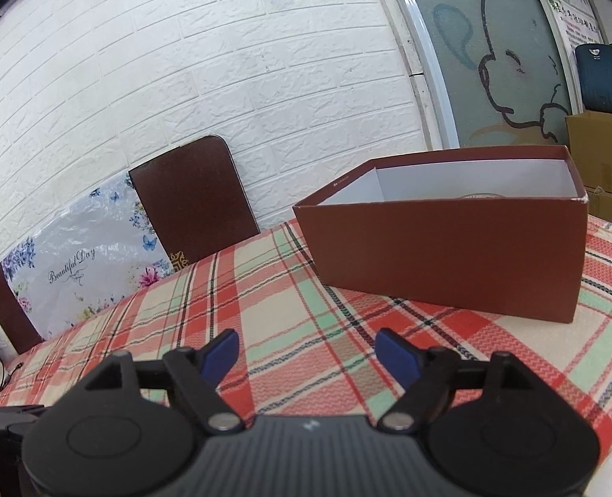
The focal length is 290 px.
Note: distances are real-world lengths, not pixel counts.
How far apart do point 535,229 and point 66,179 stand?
77.7 cm

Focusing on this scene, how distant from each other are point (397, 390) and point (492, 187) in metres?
0.279

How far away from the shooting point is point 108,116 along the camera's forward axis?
0.477 m

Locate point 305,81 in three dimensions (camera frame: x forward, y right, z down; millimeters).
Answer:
(572, -3, -369)

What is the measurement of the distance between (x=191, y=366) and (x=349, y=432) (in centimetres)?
5.2

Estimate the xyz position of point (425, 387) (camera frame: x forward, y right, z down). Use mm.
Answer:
(66, 31, 36)

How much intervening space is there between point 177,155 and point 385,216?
467 millimetres

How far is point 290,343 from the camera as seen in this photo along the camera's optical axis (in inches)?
10.77

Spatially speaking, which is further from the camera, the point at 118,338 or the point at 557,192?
the point at 118,338

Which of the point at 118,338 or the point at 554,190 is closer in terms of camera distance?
the point at 554,190

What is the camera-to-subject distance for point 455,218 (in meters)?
0.192

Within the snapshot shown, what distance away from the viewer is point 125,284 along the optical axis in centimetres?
56.7

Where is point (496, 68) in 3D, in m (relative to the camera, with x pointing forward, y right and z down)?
(0.648, 0.586, -0.576)

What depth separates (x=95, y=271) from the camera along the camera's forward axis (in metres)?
0.537

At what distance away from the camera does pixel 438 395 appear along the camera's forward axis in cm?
6.2

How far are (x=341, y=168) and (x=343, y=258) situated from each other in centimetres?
40.2

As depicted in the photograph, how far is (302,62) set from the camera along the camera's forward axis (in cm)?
55.7

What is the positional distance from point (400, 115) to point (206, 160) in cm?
46.5

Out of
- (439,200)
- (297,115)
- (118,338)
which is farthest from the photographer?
(297,115)

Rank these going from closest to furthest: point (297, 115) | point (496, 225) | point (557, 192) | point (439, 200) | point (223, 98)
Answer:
1. point (496, 225)
2. point (439, 200)
3. point (557, 192)
4. point (223, 98)
5. point (297, 115)

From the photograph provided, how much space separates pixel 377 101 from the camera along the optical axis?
0.626 metres

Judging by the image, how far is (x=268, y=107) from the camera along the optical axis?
1.877 ft

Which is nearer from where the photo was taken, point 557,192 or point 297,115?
point 557,192
